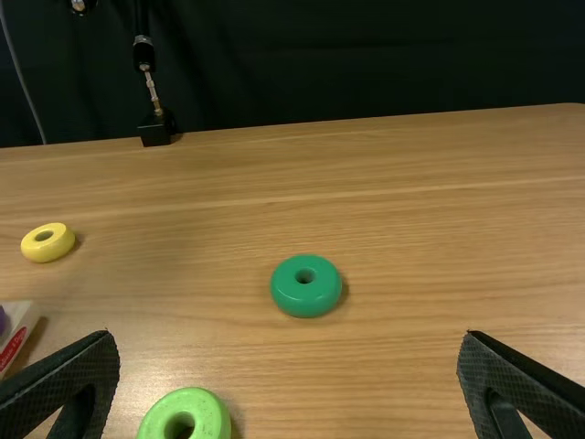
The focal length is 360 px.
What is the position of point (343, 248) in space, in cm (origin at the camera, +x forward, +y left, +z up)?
(33.9, -5.4, -2.6)

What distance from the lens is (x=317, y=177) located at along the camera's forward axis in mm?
451

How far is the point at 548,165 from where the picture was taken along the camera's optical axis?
42.6 cm

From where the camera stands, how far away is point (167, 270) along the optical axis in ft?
1.104

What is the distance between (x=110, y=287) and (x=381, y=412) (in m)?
0.252

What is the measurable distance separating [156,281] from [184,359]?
93mm

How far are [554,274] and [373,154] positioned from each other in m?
0.262

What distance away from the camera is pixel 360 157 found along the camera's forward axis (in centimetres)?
48.2

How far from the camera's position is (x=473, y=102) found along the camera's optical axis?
26.20 inches

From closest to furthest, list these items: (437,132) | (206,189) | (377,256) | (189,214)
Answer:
(377,256) < (189,214) < (206,189) < (437,132)

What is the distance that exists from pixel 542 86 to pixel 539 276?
1.715 feet

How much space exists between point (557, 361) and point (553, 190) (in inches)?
8.99

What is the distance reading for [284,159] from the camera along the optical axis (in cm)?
49.7

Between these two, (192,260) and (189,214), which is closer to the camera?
(192,260)

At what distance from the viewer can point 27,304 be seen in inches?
11.37

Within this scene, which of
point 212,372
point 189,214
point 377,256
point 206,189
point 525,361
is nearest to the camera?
point 525,361

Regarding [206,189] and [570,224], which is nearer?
[570,224]

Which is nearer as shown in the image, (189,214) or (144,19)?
(189,214)

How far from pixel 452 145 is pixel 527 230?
7.50 inches

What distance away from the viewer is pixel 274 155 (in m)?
0.511

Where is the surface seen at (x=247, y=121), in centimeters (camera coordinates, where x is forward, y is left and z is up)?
(72.5, 8.0, 20.4)

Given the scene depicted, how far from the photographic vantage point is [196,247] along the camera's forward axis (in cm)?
36.0

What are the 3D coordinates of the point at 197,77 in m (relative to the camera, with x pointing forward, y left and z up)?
(0.683, 0.172, 0.278)
